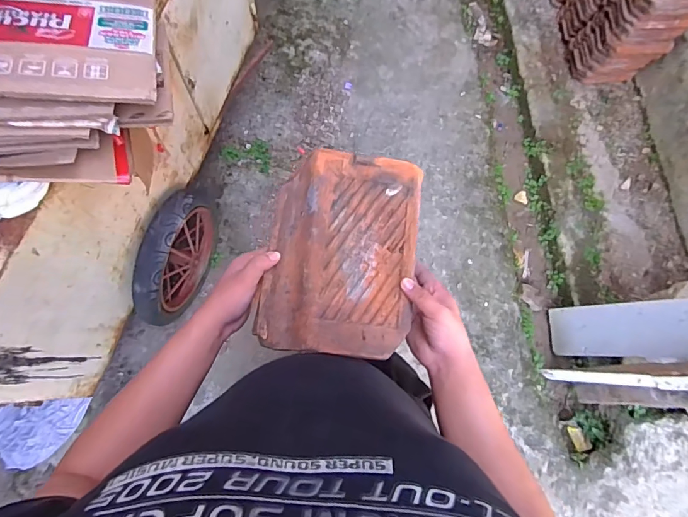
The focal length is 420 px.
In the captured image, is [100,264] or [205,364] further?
[100,264]

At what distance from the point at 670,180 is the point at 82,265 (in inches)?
87.83

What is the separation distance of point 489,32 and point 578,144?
74.5cm

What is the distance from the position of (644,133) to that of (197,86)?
6.262ft

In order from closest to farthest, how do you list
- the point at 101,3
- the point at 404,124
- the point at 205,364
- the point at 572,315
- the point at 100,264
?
the point at 205,364, the point at 101,3, the point at 100,264, the point at 572,315, the point at 404,124

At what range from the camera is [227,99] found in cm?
159.0

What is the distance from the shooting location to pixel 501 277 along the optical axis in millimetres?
1761

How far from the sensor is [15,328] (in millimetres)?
902

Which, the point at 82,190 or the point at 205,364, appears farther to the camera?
the point at 82,190

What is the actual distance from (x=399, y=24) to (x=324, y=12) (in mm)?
369

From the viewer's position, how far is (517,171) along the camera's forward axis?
1.99 m

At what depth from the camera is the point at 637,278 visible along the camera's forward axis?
1.78 m

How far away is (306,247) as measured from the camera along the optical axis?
58.2 centimetres

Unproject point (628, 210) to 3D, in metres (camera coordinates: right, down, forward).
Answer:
(1.239, -0.210, 1.838)

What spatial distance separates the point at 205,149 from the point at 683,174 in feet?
6.32

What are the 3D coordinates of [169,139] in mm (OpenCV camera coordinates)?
(-534, -363, 1289)

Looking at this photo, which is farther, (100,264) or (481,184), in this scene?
(481,184)

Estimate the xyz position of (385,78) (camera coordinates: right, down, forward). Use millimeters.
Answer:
(196, -842, 1975)

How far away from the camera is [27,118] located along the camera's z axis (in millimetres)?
729

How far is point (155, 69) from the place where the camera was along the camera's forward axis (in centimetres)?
80.8

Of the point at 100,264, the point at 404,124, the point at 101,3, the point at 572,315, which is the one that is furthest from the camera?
the point at 404,124

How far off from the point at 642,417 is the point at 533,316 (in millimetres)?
514

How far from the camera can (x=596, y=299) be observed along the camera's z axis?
1.75 metres
